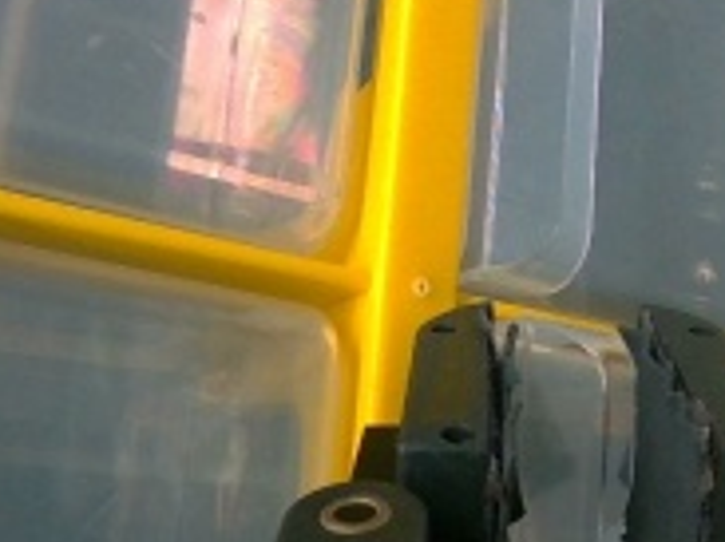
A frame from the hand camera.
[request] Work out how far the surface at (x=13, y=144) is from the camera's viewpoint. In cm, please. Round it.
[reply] 9 cm
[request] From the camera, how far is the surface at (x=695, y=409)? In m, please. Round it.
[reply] 0.08 m
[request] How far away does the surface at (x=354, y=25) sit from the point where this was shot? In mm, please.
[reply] 117 mm
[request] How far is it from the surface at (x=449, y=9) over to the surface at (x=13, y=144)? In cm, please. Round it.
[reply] 6 cm
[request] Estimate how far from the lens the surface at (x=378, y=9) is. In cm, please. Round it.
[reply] 12 cm
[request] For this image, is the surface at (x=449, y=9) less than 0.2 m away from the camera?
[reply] yes
